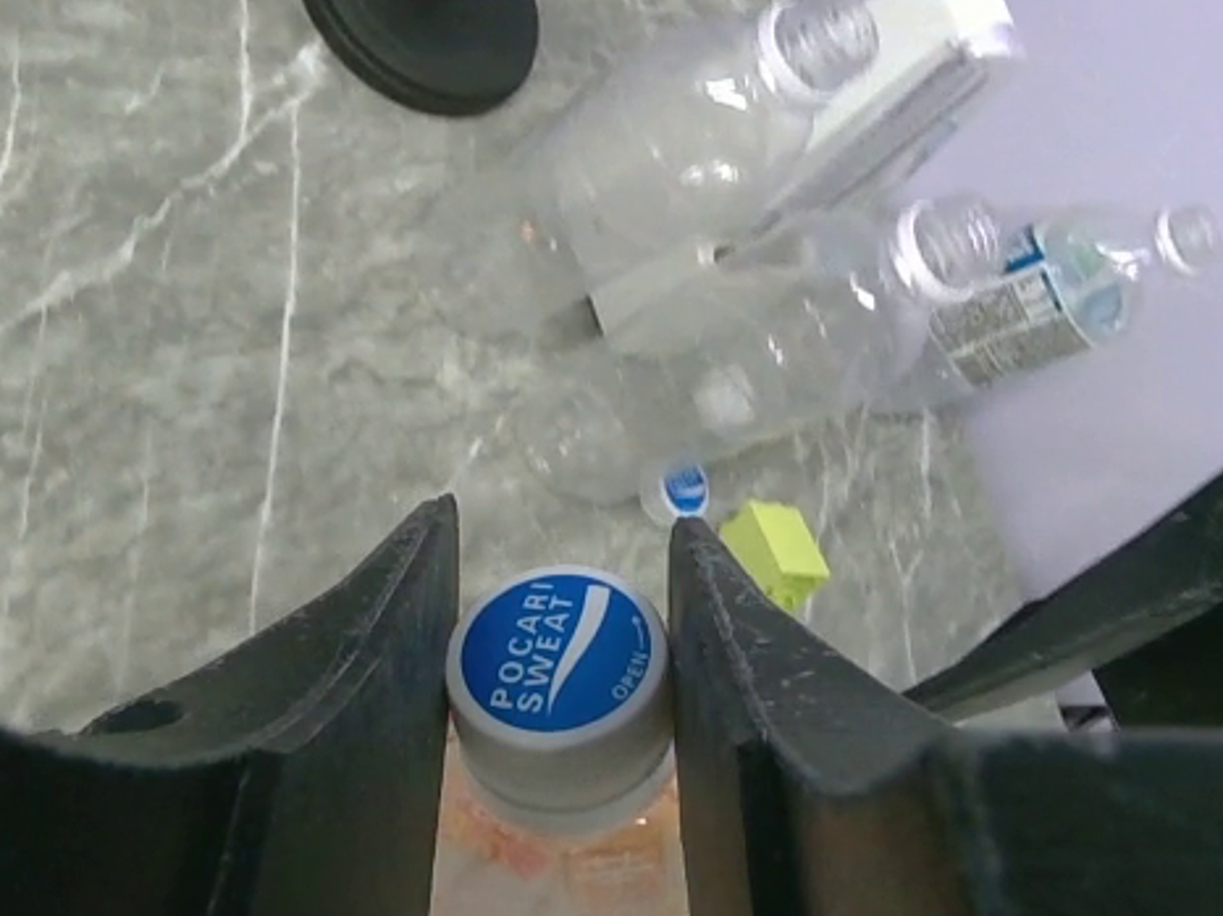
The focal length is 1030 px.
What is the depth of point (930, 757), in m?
0.039
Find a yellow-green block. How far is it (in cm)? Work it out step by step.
Position in the image: (770, 539)
Edges: (744, 506), (812, 589)
Size in the image = √((812 − 744)² + (589 − 506)²) = 107 px
Real size ≈ 4.7 cm
Depth = focal length × real size ÷ size in the image = 1030 × 4.7 ÷ 107 = 45.2 cm
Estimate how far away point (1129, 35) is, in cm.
56.1
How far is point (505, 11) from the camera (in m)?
0.468
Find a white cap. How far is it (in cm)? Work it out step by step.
Position in the image: (560, 654)
Edges: (553, 567), (564, 832)
Size in the image = √((564 − 553)² + (832 − 567)²) = 265 px
Real size ≈ 3.5 cm
Depth = focal length × real size ÷ size in the image = 1030 × 3.5 ÷ 265 = 13.6 cm
